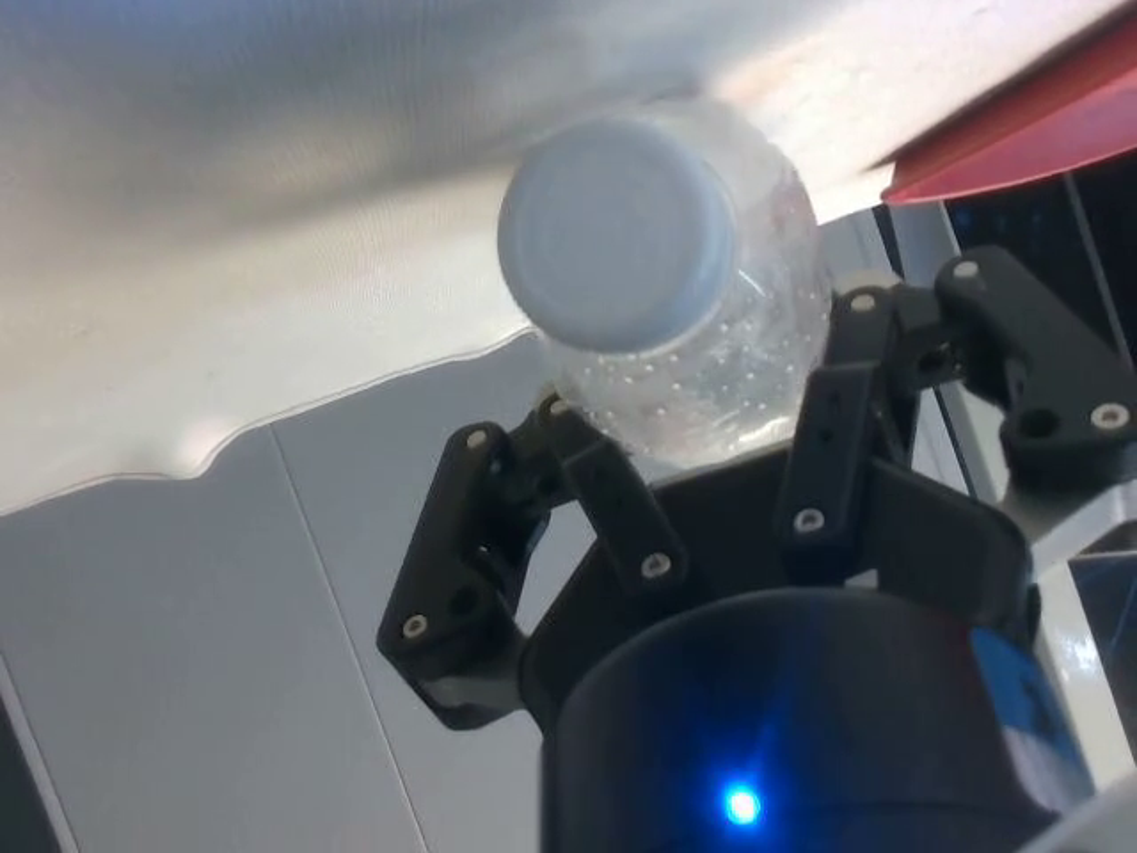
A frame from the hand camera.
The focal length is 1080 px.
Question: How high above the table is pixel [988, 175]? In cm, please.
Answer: 1.7

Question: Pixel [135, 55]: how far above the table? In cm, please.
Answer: 0.0

